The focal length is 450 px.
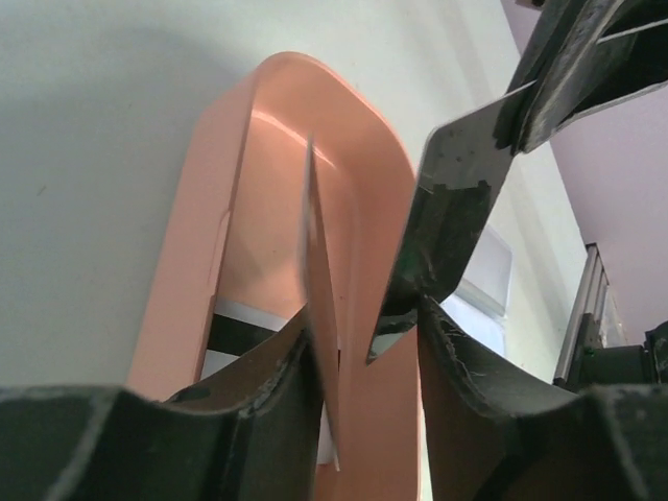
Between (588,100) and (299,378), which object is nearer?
(299,378)

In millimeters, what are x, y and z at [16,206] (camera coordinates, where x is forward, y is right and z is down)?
(133, -88, -12)

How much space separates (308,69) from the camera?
7.12 inches

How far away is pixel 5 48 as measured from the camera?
0.140 metres

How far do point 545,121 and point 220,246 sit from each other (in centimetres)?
9.8

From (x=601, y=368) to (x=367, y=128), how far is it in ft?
1.358

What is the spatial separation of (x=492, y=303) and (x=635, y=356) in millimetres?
251

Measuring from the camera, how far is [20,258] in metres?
0.131

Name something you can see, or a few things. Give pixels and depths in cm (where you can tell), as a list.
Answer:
- thin card (313,261)
- dark credit card (454,209): 11.7 cm
- pink oval tray (277,104): 20.0 cm

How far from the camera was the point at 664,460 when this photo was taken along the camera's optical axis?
0.029 meters

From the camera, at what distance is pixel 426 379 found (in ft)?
0.386

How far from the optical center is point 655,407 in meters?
0.031

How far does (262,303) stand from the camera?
182 millimetres

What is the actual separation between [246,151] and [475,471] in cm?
16.2

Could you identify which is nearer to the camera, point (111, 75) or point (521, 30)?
point (111, 75)

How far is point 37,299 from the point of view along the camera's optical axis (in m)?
0.131

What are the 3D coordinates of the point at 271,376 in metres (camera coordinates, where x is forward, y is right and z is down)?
(0.084, -0.011, 0.023)

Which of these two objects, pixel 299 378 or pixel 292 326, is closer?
pixel 299 378
